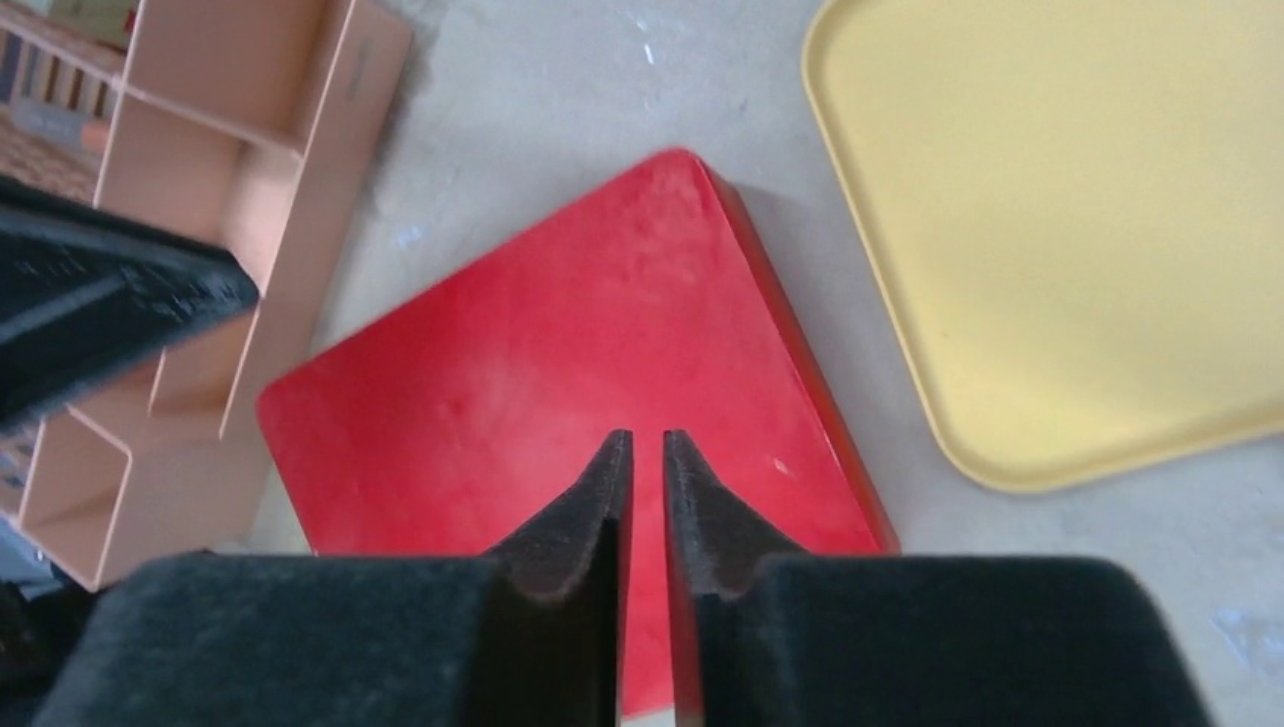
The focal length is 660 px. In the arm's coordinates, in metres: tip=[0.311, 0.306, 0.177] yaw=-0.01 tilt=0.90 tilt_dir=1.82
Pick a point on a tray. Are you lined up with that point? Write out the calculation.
Tray: pixel (1060, 227)
Spot straight below the gripper: (733, 405)
Gap right in the picture ≈ 0.121 m
Gap up in the picture ≈ 0.068 m
Picture right, in the arm's axes = (cos(yaw), sin(yaw)) = (cos(-0.01), sin(-0.01)) = (1.000, -0.010)
Picture up, in the arm's axes = (-sin(yaw), cos(yaw)) = (0.010, 1.000)
Move = gap right × picture right + gap up × picture up = 0.121 × (1.000, -0.010) + 0.068 × (0.010, 1.000) = (0.122, 0.067) m
New position = tip + move = (0.311, 0.306) + (0.122, 0.067) = (0.433, 0.373) m
Length of the move = √(0.122² + 0.067²) = 0.139 m
Lined up (within 0.02 m)? 0.139 ≥ 0.02, so no
